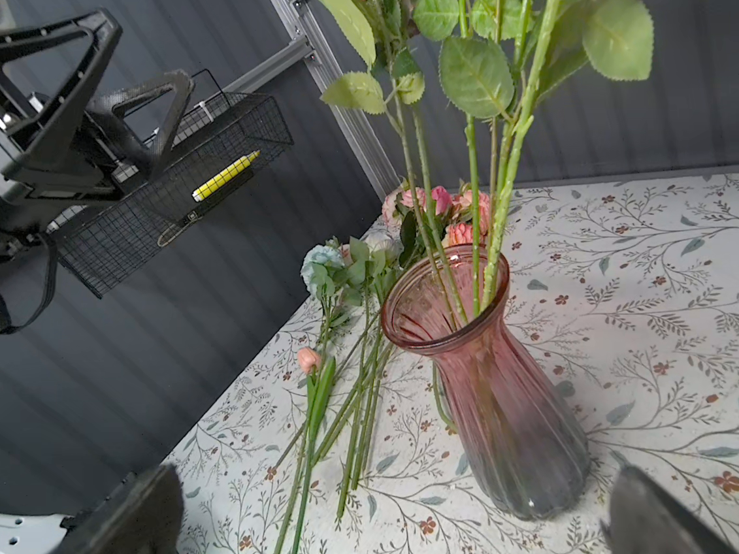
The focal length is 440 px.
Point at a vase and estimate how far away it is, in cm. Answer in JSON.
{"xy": [519, 431], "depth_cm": 32.9}
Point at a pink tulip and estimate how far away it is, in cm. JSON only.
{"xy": [306, 355], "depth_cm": 68.2}
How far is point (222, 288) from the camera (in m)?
0.83
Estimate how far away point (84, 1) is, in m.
0.68
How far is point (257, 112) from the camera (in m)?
0.84
